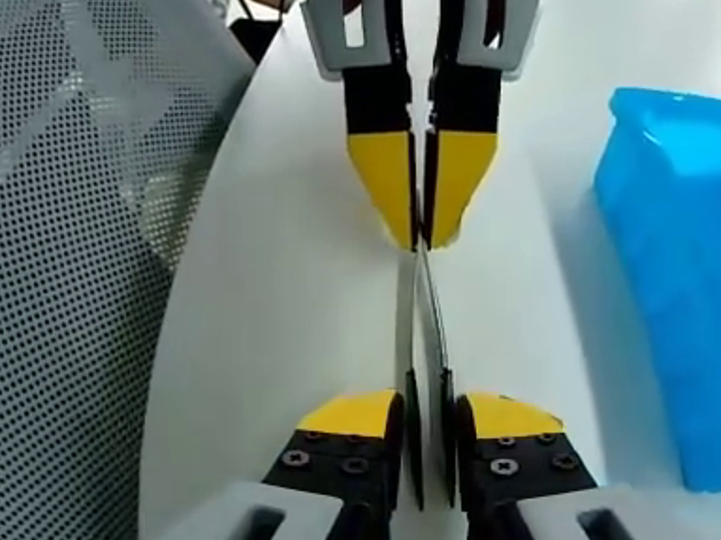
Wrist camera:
Along the viewing direction, how far away is point [298, 196]? A rough figure will do. The camera is 18 cm from point [298, 196].
Work out whether point [667, 429] or point [341, 482] is the more distant one. The farther one is point [667, 429].
Give the range difference of point [290, 283] relative to point [396, 431]. A rough figure will do. I'd say 6 cm.
In terms of depth, which comes first from the camera: point [296, 100] or point [627, 369]? Point [627, 369], it seems.
What is the Euclidean distance between point [627, 369] and point [341, 482]? A rough figure will do. Roughly 12 cm.
